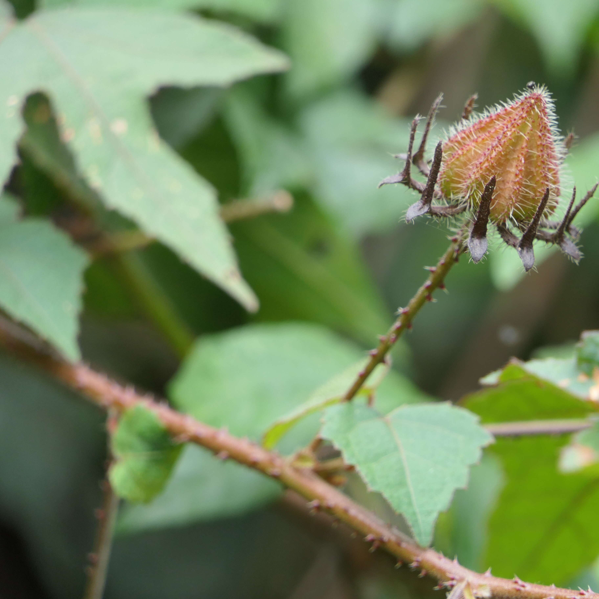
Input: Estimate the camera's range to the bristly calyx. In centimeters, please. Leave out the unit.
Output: 12.3
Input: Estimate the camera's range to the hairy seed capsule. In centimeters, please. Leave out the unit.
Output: 12.5
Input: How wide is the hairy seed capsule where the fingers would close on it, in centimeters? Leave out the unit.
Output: 1.6
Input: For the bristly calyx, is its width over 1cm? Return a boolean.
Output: true
